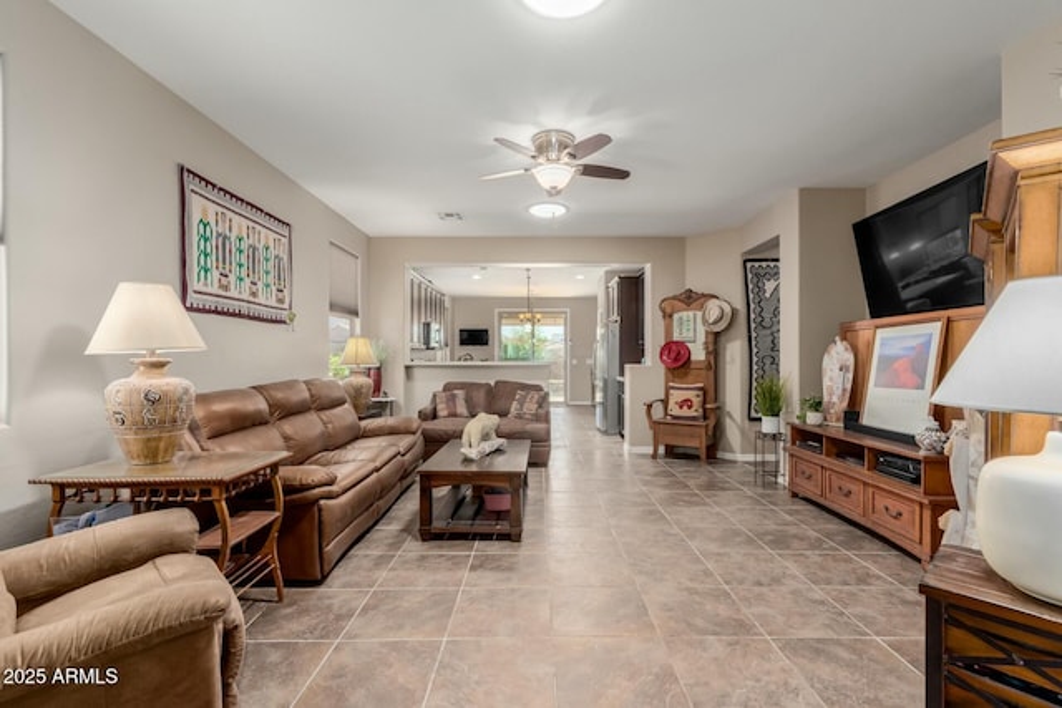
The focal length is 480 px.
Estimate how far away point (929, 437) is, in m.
2.830
